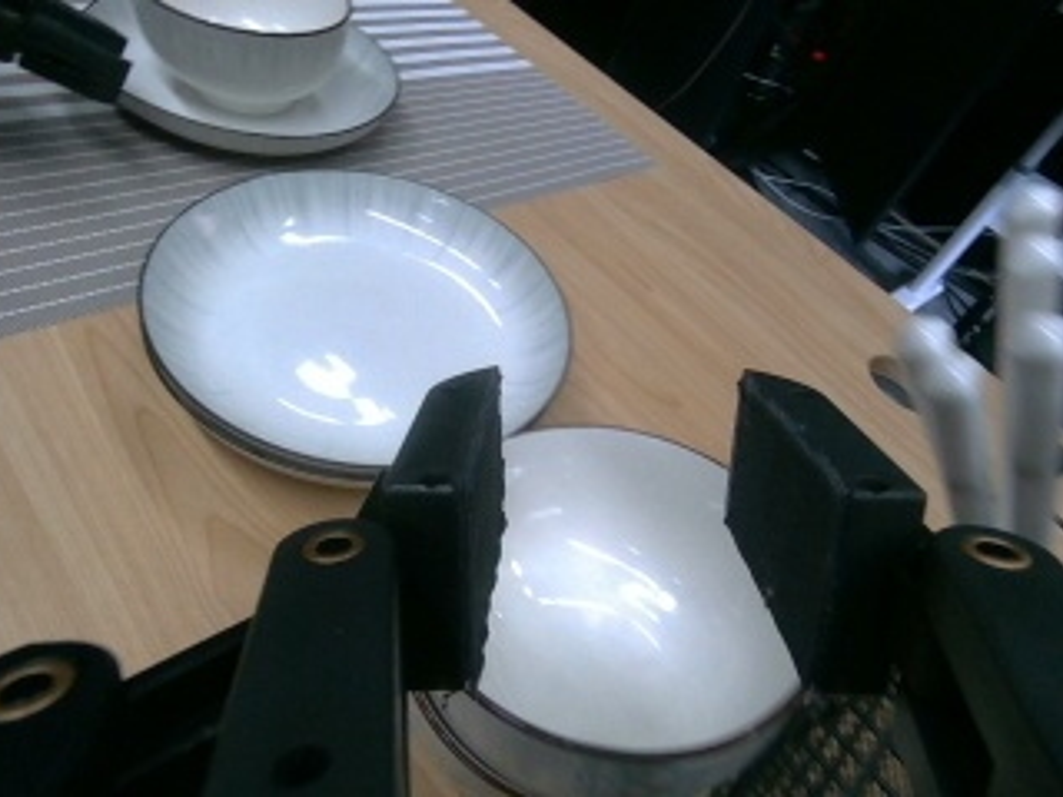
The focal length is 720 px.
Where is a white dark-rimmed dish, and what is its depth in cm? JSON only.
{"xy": [629, 639], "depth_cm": 23.2}
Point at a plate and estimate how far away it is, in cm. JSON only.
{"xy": [340, 290], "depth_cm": 34.9}
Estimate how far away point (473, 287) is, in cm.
36.9
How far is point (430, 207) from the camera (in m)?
0.371
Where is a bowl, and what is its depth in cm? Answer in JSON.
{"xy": [250, 51], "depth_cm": 37.0}
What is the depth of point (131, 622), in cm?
23.6
